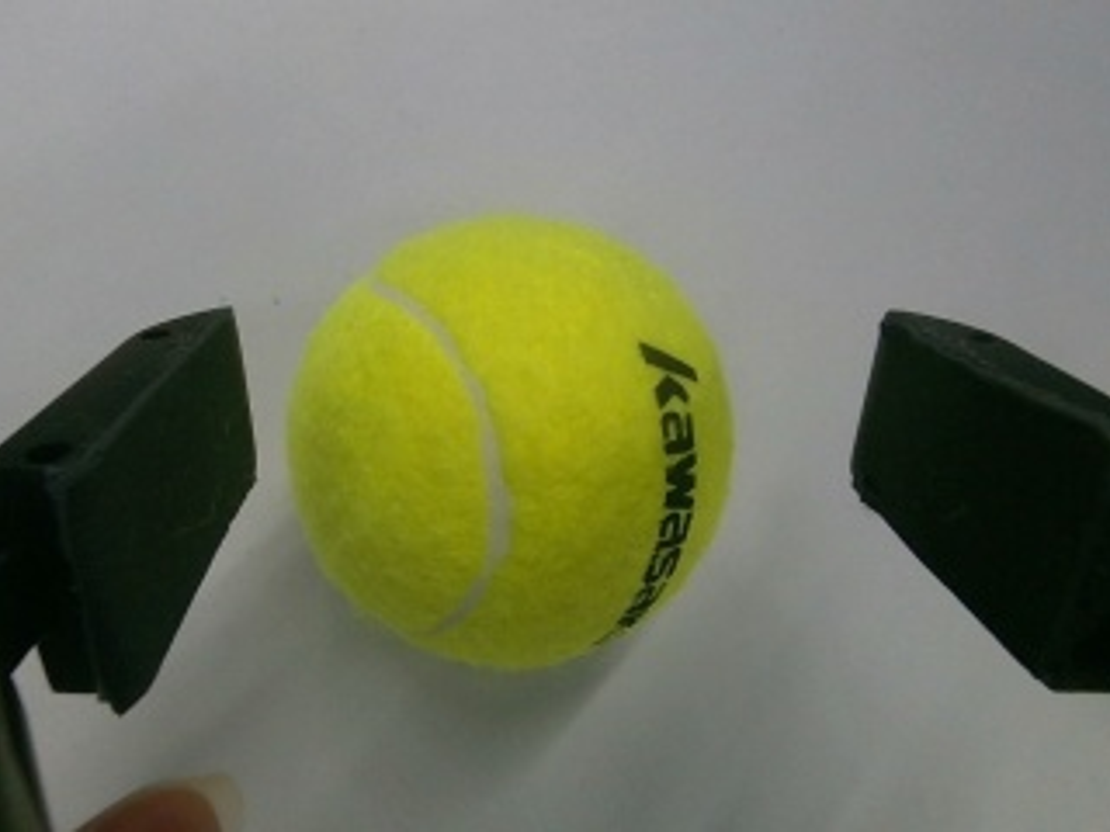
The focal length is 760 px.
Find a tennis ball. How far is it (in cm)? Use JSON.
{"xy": [508, 417], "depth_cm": 8.6}
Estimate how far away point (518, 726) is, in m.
0.13
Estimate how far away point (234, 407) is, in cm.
9.6
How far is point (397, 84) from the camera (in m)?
0.18
